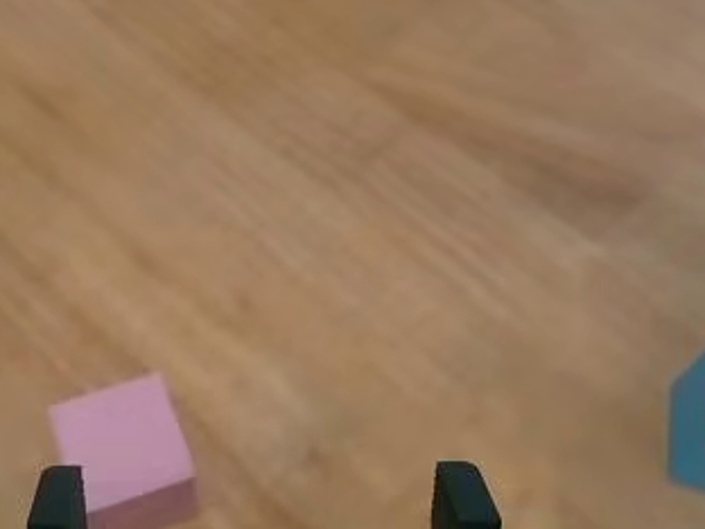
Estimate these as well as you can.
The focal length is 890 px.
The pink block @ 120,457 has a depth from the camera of 21 centimeters.
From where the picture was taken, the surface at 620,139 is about 32 centimeters away.
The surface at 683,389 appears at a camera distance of 26 centimeters.
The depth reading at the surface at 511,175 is 31 centimeters.
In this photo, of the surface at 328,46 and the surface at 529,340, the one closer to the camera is the surface at 529,340.
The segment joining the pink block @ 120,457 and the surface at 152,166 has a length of 12 centimeters.
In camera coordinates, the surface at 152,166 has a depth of 29 centimeters.
